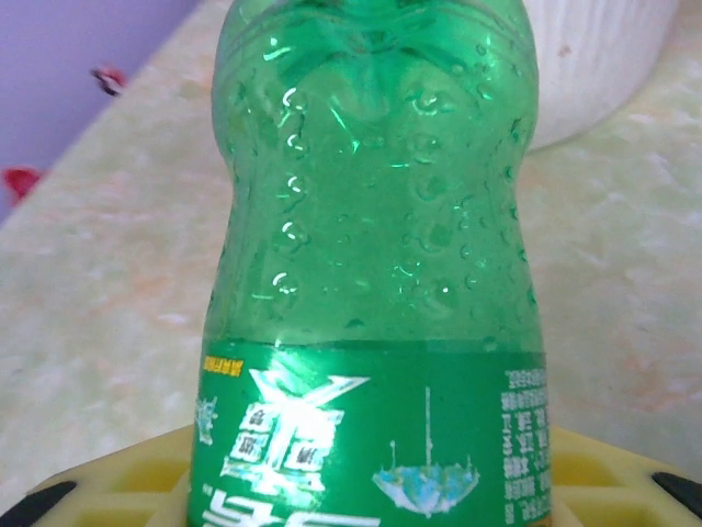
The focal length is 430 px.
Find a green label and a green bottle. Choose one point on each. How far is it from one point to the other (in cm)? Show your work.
Green label: pixel (359, 436), depth: about 4.7 cm
Green bottle: pixel (371, 395), depth: about 4.8 cm
Gap in the image plane: about 0.4 cm
Depth gap = 4.8 - 4.7 = 0.1 cm
Distance = sqrt(gap in the image plane^2 + depth gap^2) = sqrt(0.4^2 + 0.1^2) = 0.4 cm
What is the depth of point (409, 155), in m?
0.06
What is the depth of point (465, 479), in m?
0.05
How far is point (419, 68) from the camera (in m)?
0.07
